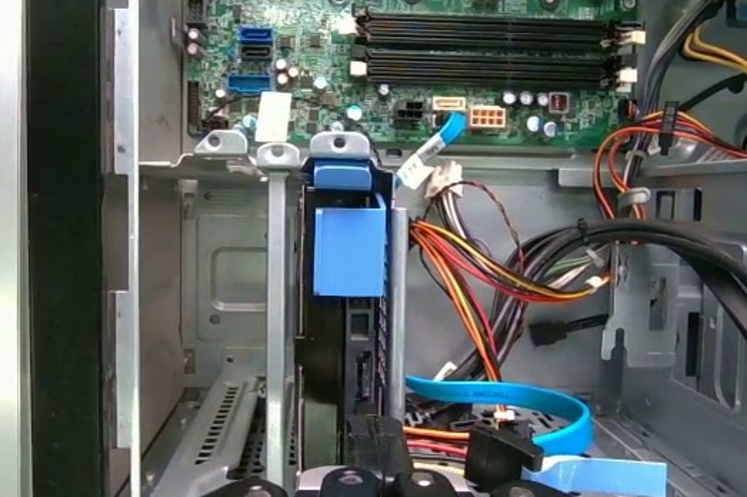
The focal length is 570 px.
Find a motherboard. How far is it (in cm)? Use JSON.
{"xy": [379, 2], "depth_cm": 30.4}
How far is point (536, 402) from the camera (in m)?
0.20
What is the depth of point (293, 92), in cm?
30.5
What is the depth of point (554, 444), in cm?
14.2
